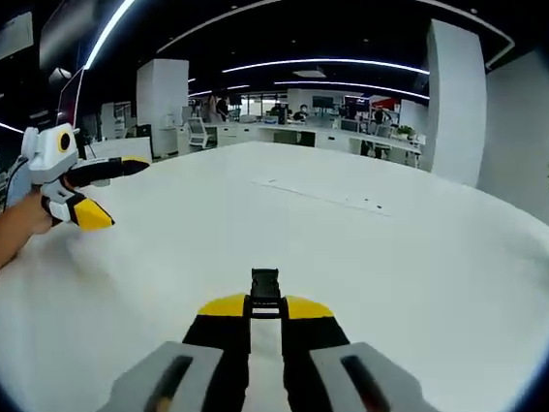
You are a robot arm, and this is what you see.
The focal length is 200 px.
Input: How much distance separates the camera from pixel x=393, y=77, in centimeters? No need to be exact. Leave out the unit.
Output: 385
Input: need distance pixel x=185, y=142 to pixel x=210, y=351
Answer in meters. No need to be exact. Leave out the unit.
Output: 3.94
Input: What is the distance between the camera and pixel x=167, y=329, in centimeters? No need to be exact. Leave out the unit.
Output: 12
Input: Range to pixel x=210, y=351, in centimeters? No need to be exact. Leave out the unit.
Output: 5
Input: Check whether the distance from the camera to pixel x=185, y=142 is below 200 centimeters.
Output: No
